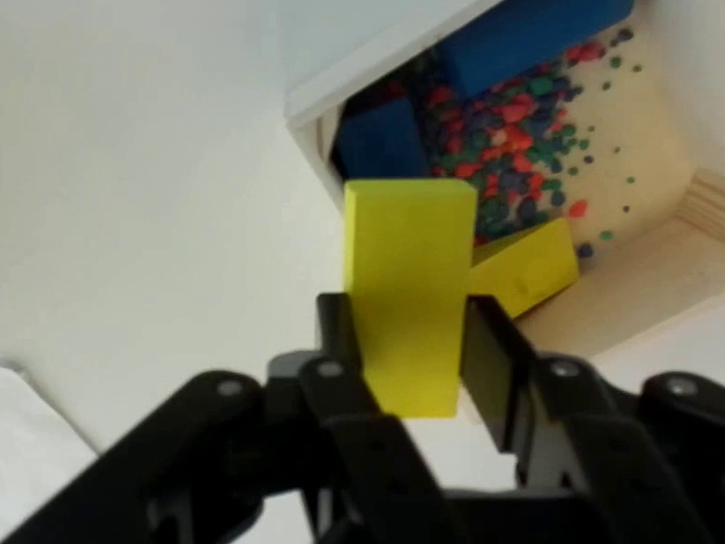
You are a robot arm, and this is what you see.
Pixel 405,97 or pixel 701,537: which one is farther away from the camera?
Pixel 405,97.
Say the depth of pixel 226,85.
0.259 m.
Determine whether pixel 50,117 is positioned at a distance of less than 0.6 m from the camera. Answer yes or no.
Yes.
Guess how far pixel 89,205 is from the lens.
0.269 m.
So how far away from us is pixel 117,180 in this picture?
0.267 m.
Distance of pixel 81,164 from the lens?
0.263 m.
